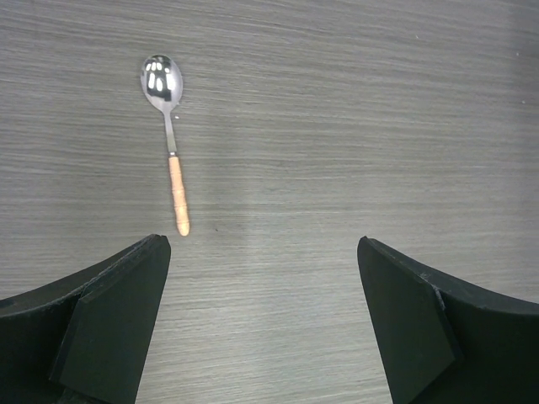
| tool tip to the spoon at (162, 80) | 217 mm. |
